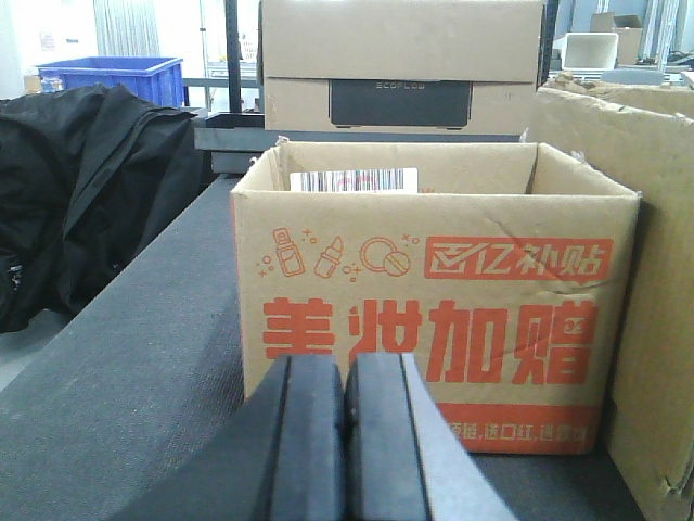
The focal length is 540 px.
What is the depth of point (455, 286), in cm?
27.6
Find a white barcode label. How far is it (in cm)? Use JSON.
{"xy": [374, 179], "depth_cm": 40.2}
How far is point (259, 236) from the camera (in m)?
0.272
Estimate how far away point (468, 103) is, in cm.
91.6
